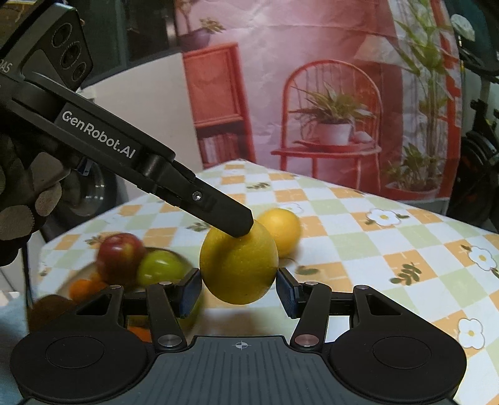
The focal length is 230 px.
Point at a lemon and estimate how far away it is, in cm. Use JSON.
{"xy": [238, 267], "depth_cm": 12.2}
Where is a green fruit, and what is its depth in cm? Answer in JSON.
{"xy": [158, 266], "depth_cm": 21.3}
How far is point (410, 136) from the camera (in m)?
0.73
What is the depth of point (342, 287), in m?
0.21
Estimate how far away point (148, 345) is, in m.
0.06
